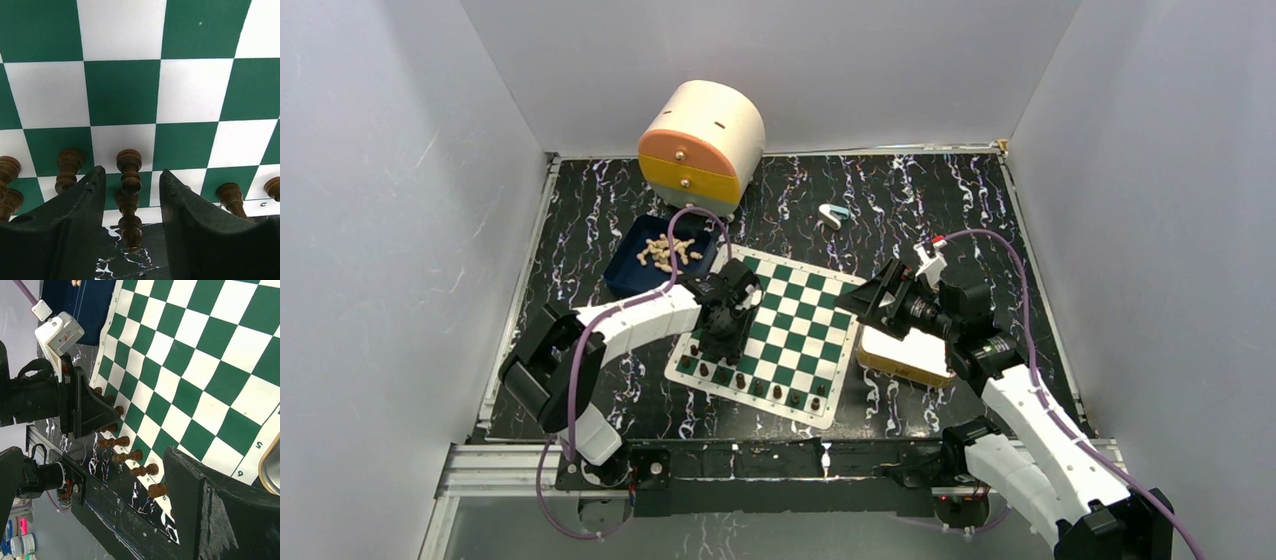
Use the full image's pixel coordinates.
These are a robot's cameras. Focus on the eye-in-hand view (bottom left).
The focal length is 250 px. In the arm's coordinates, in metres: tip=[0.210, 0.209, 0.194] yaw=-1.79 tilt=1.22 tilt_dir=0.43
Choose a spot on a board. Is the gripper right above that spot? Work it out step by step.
Board: pixel (230, 350)
Going straight down, the gripper lands at: (252, 437)
Offset right in the image ~ -0.022 m
Offset up in the image ~ 0.088 m
Image right, in the arm's axes = (cos(yaw), sin(yaw)) = (cos(-1.79), sin(-1.79)) = (-0.217, -0.976)
Image up, in the arm's axes = (-sin(yaw), cos(yaw)) = (0.976, -0.217)
Move = offset right * image right + offset up * image up = -0.022 * (-0.217, -0.976) + 0.088 * (0.976, -0.217) = (0.091, 0.002) m
Target = tip + move = (0.210, 0.209) + (0.091, 0.002) = (0.301, 0.211) m
Length of the move = sqrt(0.091**2 + 0.002**2) = 0.091 m
Lined up (within 0.02 m)? 0.091 >= 0.02, so no
